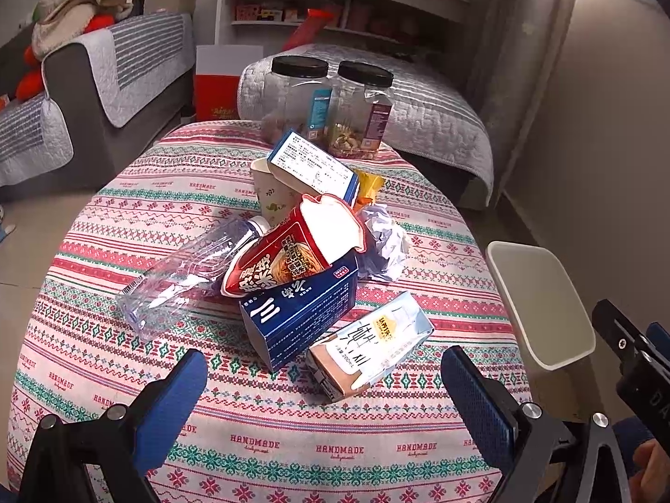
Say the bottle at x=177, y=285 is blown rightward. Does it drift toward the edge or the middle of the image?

the middle

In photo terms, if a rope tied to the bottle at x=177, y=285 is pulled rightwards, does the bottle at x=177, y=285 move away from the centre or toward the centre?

toward the centre

